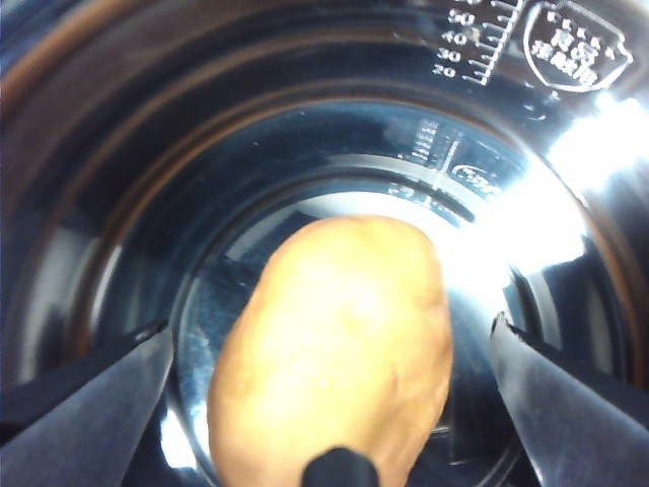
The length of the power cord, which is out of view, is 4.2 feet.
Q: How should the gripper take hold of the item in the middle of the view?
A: Grip it gently by its opposite sides.
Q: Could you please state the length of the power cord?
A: The power cord is 4.2 feet long.
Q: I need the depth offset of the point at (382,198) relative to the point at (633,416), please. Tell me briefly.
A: 10.2 cm farther.
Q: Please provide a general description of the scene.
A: A rounded, golden-brown item resembling a potato rests inside a dark, shiny round container. White measurement markings are printed on the container's inner wall, and bright light reflects from its right side. Gripper fingers extend into view from the left and right edges.
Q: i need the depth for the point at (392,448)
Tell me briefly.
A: Roughly 10.1 cm.
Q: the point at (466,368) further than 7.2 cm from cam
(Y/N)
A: Y.
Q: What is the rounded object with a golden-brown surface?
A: It appears to be a potato.
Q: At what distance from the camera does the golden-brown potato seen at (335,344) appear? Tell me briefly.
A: Looks like 10.0 cm.
